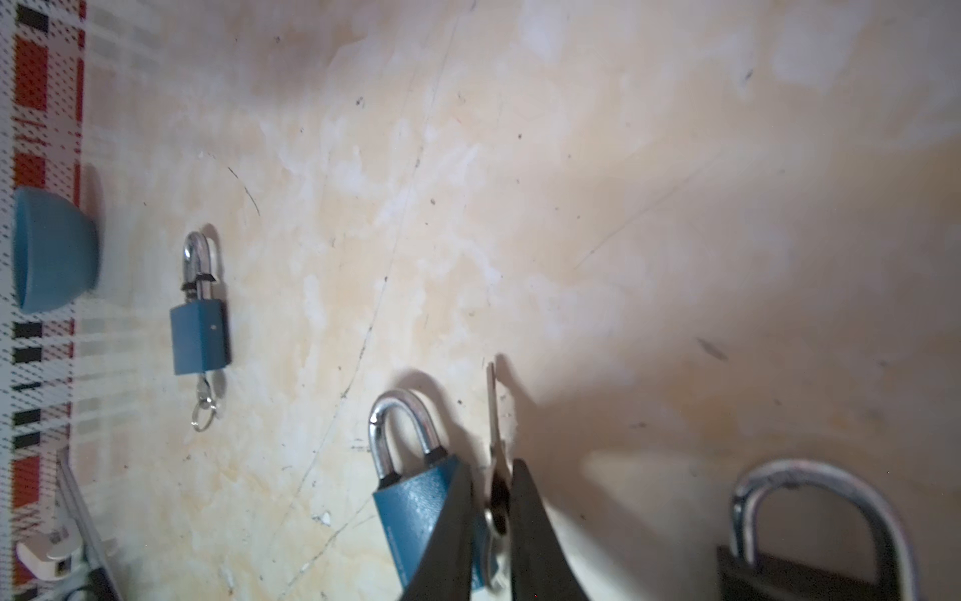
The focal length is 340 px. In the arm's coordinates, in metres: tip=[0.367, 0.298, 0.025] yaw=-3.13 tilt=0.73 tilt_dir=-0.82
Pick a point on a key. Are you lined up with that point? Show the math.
Key: at (490, 405)
Spot straight below the gripper: (483, 486)
Offset right in the picture ≈ -0.005 m, ignoring height (the point only appears right of the landing spot because of the viewpoint)
Offset up in the picture ≈ 0.018 m
Picture right, in the arm's axes = (cos(yaw), sin(yaw)) = (cos(-3.13), sin(-3.13)) = (-1.000, -0.012)
Picture up, in the arm's axes = (-sin(yaw), cos(yaw)) = (0.012, -1.000)
Move = offset right × picture right + offset up × picture up = -0.005 × (-1.000, -0.012) + 0.018 × (0.012, -1.000) = (0.005, -0.018) m
New position = tip + move = (0.367, 0.298) + (0.005, -0.018) = (0.372, 0.280) m
Distance to move = √(0.005² + (-0.018)²) = 0.019 m
Lined up (within 0.02 m)? 0.019 < 0.02, so yes
